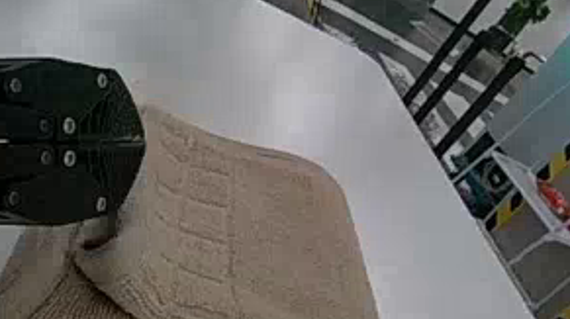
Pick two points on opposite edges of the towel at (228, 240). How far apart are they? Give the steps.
True size ≈ 20.5 cm
Edge pixels: (20, 240), (357, 240)
Size in pixels = 357 - 20 = 337 px
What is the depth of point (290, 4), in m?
4.152
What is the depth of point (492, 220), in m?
2.369
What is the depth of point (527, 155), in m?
2.328
